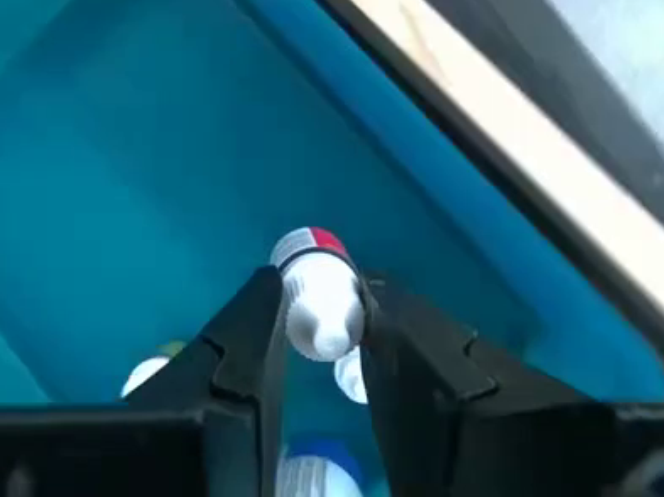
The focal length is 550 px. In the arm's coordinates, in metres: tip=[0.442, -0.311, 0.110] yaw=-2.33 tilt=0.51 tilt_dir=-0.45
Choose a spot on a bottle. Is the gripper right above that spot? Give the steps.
Bottle: pixel (325, 313)
Spot straight below the gripper: (322, 287)
Offset right in the picture ≈ 0.001 m
Offset up in the picture ≈ -0.003 m
Picture right, in the arm's axes = (cos(yaw), sin(yaw)) = (cos(-2.33), sin(-2.33)) = (-0.688, -0.725)
Picture up, in the arm's axes = (-sin(yaw), cos(yaw)) = (0.725, -0.688)
Move = offset right × picture right + offset up × picture up = 0.001 × (-0.688, -0.725) + (-0.003) × (0.725, -0.688) = (-0.003, 0.001) m
Goal = tip + move = (0.442, -0.311) + (-0.003, 0.001) = (0.439, -0.310) m
Distance to move = √((-0.003)² + 0.001²) = 0.003 m
Lined up (within 0.02 m)? 0.003 < 0.02, so yes
